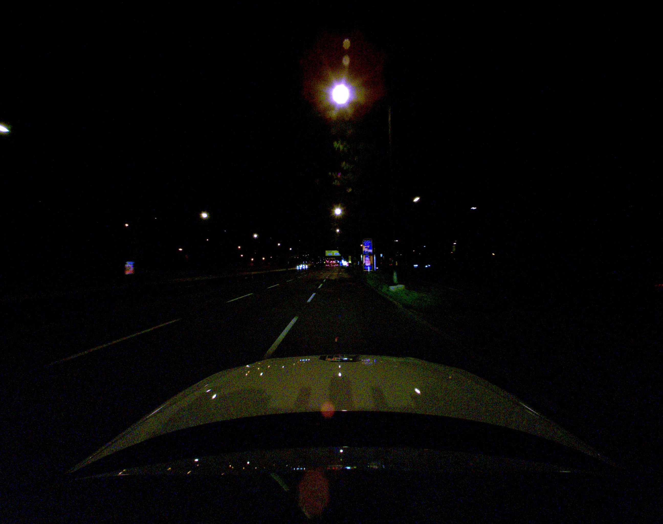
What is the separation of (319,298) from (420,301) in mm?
4302

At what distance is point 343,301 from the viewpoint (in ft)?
32.8

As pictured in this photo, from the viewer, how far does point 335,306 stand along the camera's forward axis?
8780 mm

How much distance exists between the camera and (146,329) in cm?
562

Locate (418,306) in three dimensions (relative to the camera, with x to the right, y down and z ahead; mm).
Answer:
(2709, 1490, 8196)

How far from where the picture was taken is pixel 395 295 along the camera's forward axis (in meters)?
10.3

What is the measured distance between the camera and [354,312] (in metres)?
7.59

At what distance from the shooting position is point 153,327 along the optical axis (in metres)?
5.78

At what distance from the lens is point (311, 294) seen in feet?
39.9

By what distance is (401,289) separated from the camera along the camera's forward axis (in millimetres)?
9772

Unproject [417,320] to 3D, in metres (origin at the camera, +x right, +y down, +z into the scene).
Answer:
(2.14, 1.55, 6.50)

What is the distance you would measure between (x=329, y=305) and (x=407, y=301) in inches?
109

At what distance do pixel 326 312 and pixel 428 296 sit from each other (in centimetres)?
380

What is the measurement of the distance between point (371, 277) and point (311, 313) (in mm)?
13335

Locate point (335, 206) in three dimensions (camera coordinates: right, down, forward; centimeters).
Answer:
(-5, -381, 1768)

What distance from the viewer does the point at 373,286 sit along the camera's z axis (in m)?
15.1
